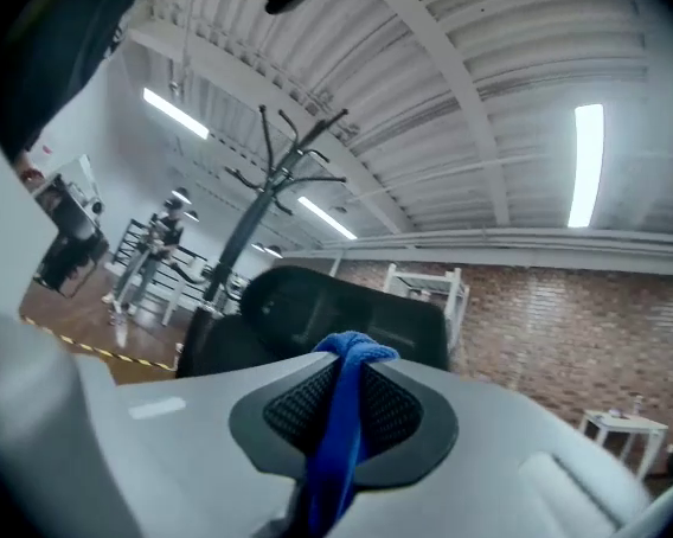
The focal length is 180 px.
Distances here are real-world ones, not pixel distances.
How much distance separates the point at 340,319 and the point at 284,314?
0.104 m

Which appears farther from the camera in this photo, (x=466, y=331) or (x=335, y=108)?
(x=466, y=331)

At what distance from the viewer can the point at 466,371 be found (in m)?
1.786

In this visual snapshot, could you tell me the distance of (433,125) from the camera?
1.340 m

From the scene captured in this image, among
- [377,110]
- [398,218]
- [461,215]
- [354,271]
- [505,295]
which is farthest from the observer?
[354,271]

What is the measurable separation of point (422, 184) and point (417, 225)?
1.056m

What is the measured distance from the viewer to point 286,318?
0.299 m

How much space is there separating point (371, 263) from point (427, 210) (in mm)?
1733

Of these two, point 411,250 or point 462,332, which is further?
point 411,250

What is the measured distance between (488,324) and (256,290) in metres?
2.668

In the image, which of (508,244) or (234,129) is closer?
(508,244)

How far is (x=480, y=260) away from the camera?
7.120 ft

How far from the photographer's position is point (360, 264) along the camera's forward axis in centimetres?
419.9

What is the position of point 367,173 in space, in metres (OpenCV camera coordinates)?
(0.437, -1.364, 2.343)

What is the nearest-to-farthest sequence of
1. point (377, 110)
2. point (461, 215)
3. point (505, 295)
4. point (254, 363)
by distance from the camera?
point (254, 363) → point (377, 110) → point (505, 295) → point (461, 215)

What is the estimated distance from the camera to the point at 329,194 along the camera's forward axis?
10.805 ft

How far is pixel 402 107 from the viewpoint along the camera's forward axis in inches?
51.51

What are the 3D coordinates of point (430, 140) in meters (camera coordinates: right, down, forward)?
(0.992, -1.381, 1.513)

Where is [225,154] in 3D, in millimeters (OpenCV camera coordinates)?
(-2219, -2234, 2887)

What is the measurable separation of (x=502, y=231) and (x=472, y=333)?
1382 mm

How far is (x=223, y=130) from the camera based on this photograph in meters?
2.410

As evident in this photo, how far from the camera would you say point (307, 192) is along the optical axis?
352.7 cm

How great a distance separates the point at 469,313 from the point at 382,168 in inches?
92.10
